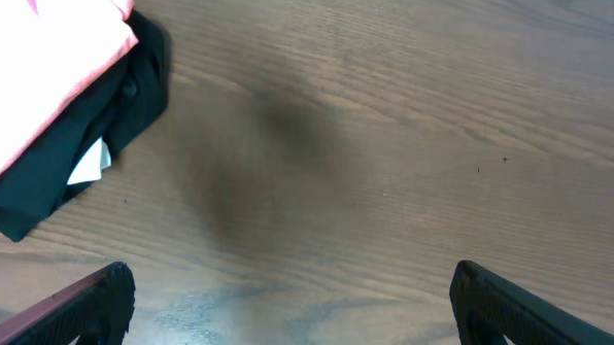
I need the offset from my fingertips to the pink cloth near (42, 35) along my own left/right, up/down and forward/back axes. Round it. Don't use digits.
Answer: sixteen centimetres left, five centimetres up, sixteen centimetres forward
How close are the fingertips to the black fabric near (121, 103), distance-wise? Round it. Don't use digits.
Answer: twenty-five centimetres
